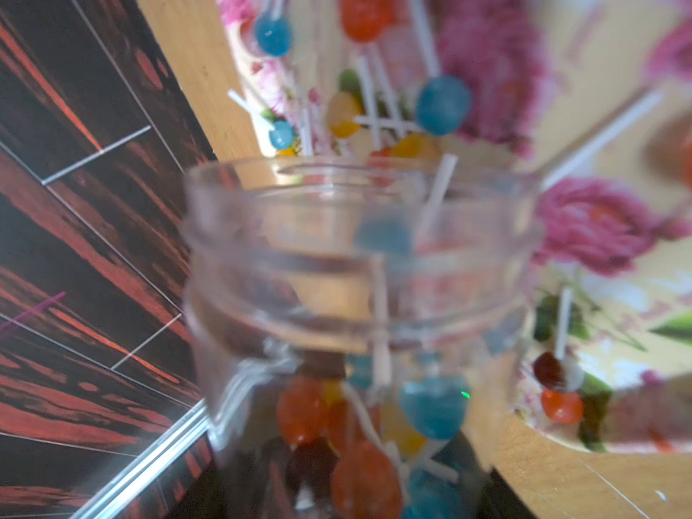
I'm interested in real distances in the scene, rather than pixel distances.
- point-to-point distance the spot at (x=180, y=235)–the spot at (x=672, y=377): 42.6 centimetres.
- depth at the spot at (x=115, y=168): 29.6 centimetres.
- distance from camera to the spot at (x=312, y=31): 10.1 centimetres.
